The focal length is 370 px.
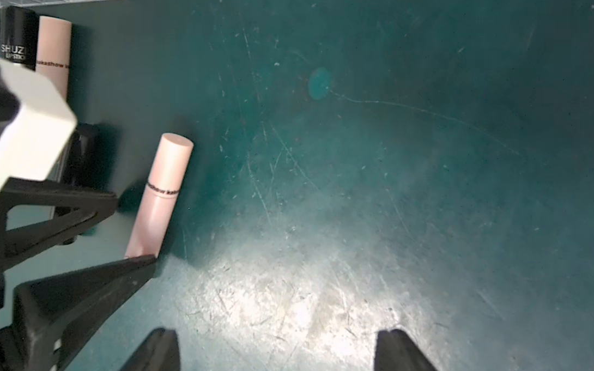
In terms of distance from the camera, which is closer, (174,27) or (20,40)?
(174,27)

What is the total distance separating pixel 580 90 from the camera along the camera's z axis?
6.10 inches

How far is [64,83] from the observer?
9.22 inches

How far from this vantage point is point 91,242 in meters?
0.248

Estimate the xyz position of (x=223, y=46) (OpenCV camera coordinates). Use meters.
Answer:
(-0.042, -0.075, 0.200)

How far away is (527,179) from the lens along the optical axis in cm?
16.5

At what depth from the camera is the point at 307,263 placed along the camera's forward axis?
0.659 ft

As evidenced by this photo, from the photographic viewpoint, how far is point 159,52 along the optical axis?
0.699 ft

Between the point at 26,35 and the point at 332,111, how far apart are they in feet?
0.710

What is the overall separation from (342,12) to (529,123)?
95 millimetres

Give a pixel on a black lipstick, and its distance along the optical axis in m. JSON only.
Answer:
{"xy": [18, 42], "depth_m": 0.228}

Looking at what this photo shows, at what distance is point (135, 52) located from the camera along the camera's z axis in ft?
0.717

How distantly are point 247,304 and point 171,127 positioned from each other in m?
0.107

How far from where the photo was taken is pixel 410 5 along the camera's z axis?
0.553 ft

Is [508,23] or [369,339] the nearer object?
[508,23]

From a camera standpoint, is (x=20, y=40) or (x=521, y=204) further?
(x=20, y=40)

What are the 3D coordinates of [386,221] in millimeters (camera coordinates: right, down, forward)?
(43, 15, 186)

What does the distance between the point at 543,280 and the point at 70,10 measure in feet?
1.006
